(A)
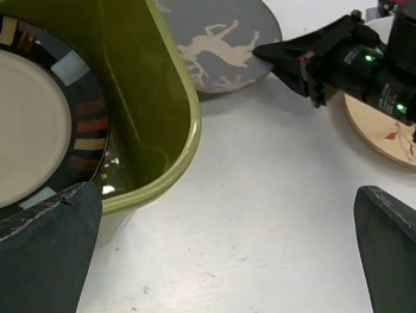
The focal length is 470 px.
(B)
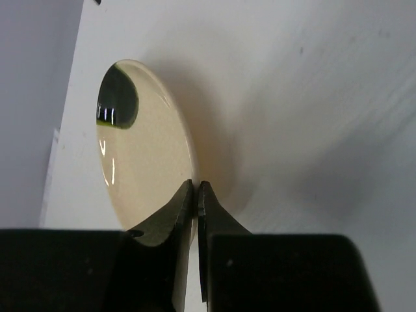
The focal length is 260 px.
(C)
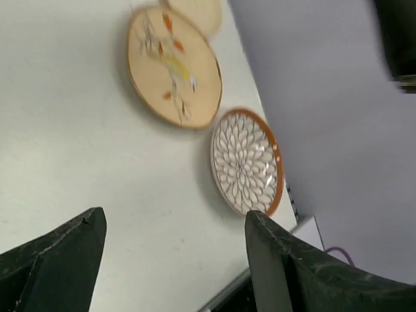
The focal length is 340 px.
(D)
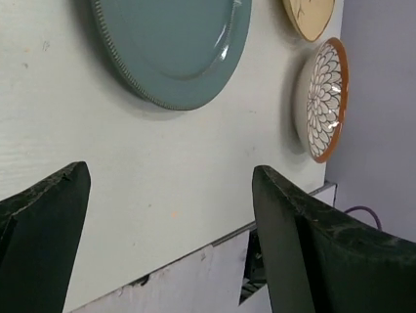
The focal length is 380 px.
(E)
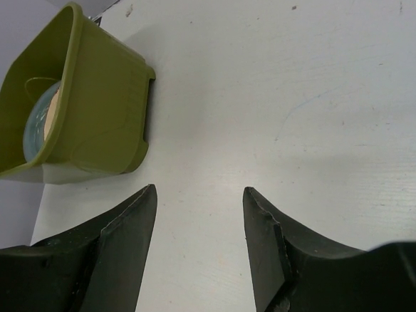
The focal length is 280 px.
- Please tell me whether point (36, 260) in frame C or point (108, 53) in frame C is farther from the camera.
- Point (108, 53) in frame C.
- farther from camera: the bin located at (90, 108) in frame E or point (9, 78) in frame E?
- Point (9, 78) in frame E.
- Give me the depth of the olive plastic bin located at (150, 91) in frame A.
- 0.387 metres.
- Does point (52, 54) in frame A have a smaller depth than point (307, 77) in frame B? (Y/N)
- N.
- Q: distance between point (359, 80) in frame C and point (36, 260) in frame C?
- 0.691 metres.
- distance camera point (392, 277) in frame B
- 0.112 metres.
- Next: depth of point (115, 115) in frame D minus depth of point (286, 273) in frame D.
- 0.199 metres.
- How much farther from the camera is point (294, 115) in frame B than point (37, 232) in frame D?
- 0.035 metres.
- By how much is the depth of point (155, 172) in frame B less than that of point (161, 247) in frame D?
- 0.191 metres.
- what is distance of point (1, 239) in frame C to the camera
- 0.320 metres.
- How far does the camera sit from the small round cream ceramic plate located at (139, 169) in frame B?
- 0.211 metres.
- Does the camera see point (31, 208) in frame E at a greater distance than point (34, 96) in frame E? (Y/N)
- Y.
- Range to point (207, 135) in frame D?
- 0.422 metres.
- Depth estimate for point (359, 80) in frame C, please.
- 0.666 metres.
